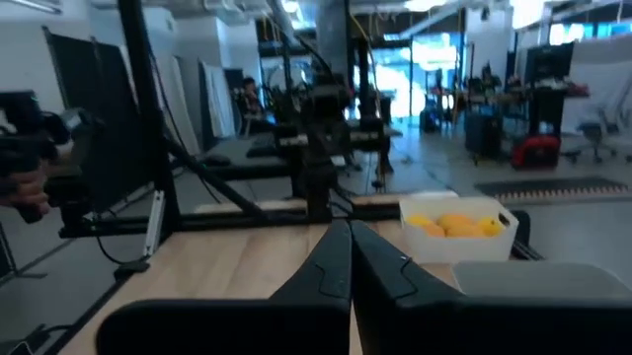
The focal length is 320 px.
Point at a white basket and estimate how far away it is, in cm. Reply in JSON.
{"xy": [433, 249], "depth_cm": 57.4}
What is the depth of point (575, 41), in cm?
406.5
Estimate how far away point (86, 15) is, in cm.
342.7
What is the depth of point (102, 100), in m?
3.135
